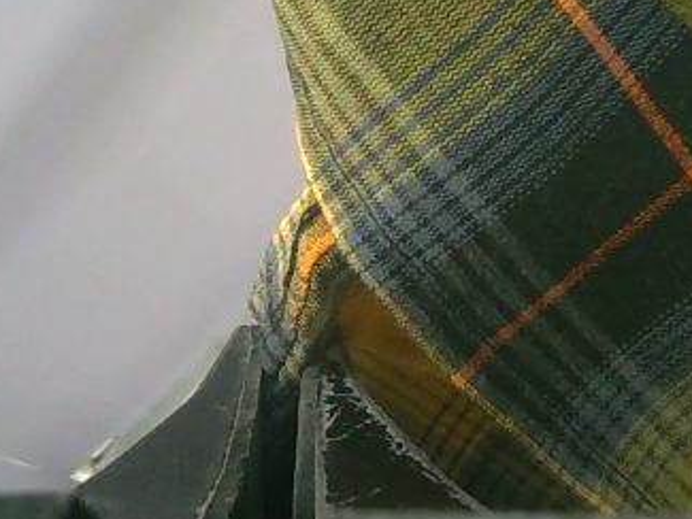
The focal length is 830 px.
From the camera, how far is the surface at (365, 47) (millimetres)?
100
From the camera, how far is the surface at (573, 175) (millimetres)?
103
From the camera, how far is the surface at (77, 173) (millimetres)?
640
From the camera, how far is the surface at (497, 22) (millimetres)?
97
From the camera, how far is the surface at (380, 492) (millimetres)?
79
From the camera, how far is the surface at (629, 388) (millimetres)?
112
